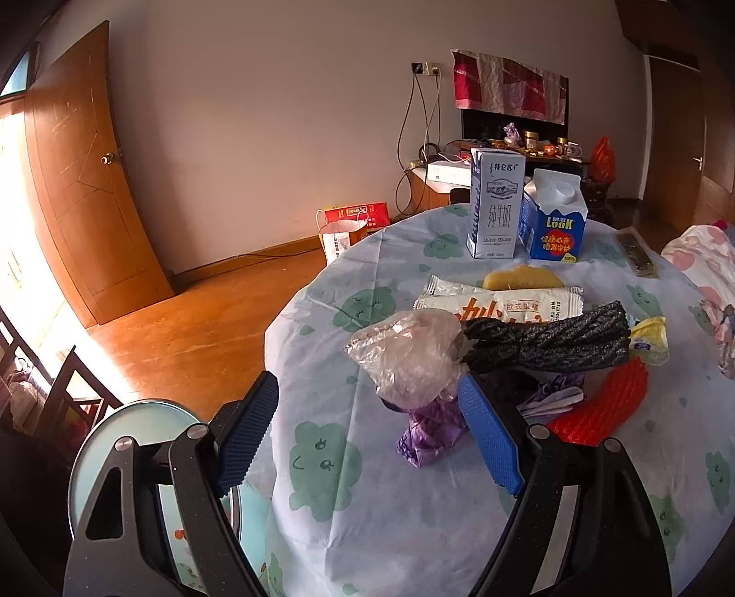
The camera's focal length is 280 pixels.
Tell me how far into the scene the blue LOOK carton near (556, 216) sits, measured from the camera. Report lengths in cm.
27.5 centimeters
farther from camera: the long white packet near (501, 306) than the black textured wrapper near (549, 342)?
Yes
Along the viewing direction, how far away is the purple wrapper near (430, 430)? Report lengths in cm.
13.8 centimeters
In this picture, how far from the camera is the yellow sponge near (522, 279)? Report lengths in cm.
23.4 centimeters
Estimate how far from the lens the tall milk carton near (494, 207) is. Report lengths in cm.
28.3 centimeters
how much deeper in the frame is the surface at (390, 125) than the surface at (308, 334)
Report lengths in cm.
111.7 centimeters
